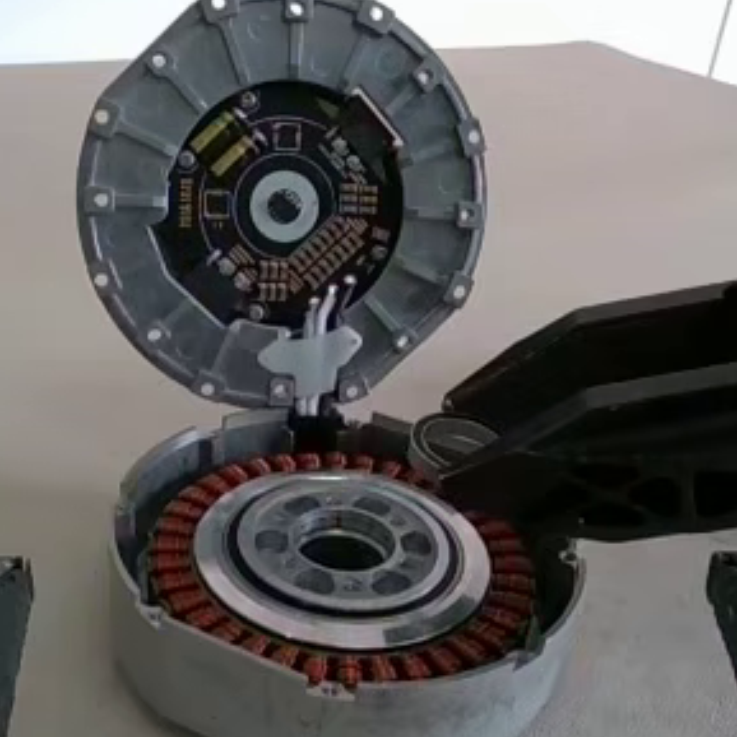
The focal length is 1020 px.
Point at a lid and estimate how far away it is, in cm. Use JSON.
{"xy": [286, 174], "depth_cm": 19.6}
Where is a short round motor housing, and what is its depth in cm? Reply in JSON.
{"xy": [263, 710], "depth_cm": 16.9}
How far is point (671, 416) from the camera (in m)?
0.165
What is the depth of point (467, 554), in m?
0.191
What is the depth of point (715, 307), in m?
0.185
